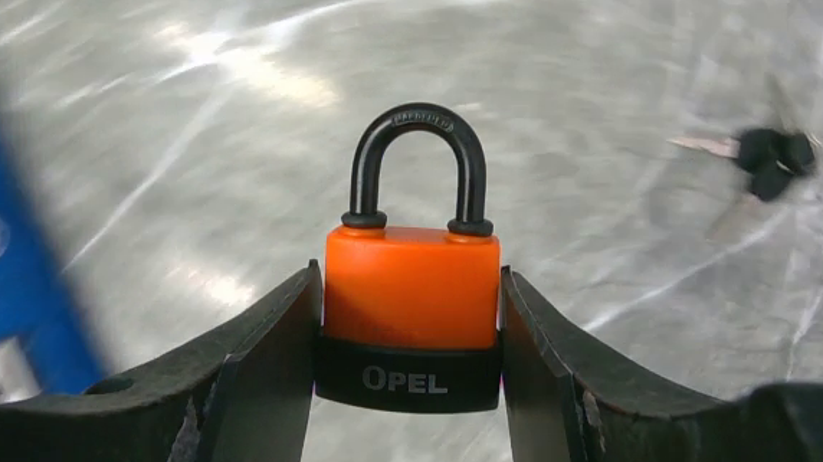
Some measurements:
The padlock sits 13.2 centimeters from the camera.
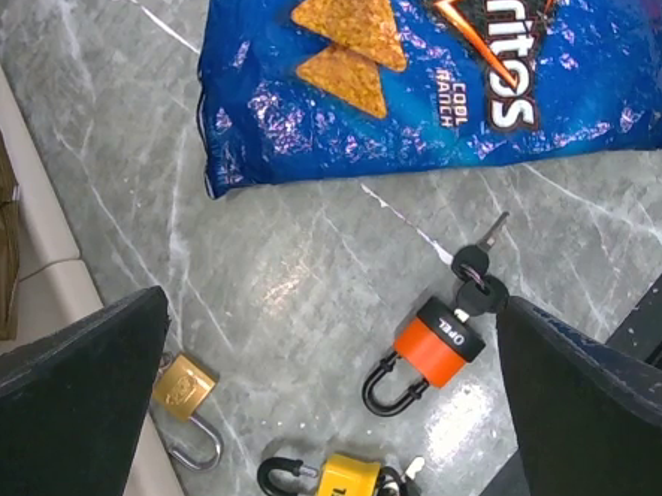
The padlock near x=437, y=342 sits 36.3 centimeters from the camera.
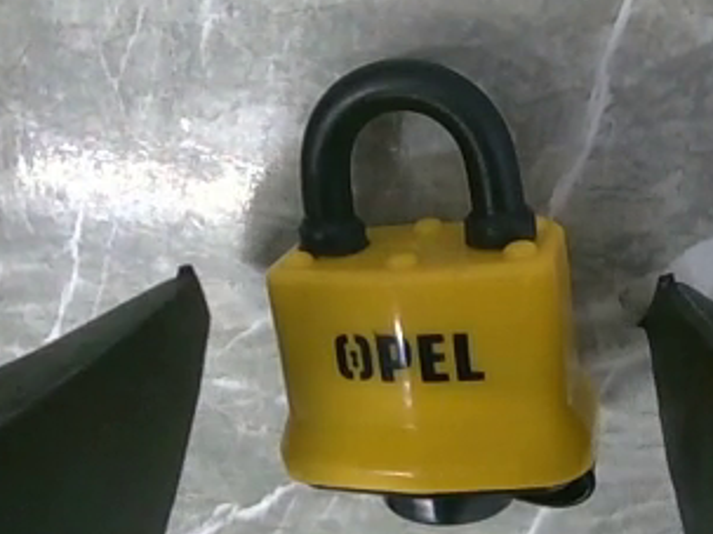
The shackle sits 13.5 centimeters from the camera.
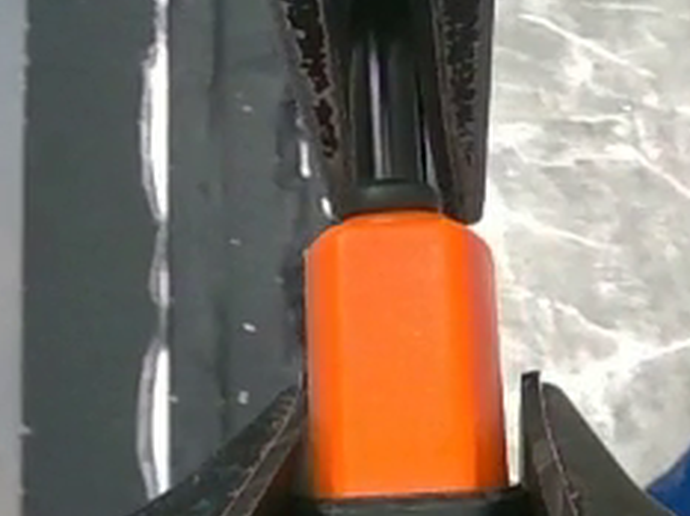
The orange cylindrical lock sits 11.1 centimeters from the camera.
